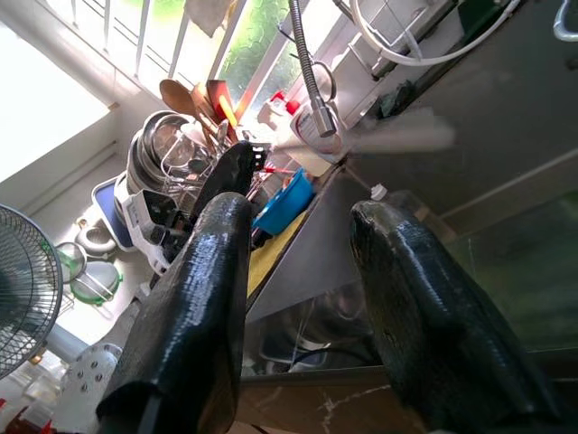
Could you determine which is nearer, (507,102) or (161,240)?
(161,240)

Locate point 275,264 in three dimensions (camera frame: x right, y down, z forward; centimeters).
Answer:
(-1.9, 8.4, 59.5)

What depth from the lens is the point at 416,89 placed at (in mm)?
589

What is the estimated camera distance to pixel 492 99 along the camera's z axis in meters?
0.525

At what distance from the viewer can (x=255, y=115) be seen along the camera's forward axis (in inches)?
35.63

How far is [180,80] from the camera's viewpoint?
97.6 centimetres

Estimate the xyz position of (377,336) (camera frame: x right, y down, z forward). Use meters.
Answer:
(0.021, 0.029, 0.083)

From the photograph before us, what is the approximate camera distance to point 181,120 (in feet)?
2.886

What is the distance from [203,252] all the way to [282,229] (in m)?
0.657

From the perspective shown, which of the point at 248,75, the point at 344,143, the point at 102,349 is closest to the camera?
the point at 102,349

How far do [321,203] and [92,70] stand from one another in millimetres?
877

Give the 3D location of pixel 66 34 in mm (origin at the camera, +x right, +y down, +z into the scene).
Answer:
(-641, -520, 1027)

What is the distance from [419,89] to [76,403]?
59.9 cm

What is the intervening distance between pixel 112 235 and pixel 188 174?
485 mm

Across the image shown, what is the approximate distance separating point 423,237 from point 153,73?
1124 millimetres

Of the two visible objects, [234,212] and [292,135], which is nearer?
[234,212]

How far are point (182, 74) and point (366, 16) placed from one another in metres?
0.573

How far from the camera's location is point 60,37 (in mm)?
1046

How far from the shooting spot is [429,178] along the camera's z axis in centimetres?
66.7

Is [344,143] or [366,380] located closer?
[366,380]

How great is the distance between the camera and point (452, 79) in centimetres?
53.2

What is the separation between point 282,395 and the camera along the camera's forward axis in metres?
0.288

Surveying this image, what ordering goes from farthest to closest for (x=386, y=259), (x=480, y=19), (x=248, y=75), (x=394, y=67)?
(x=248, y=75) → (x=394, y=67) → (x=480, y=19) → (x=386, y=259)
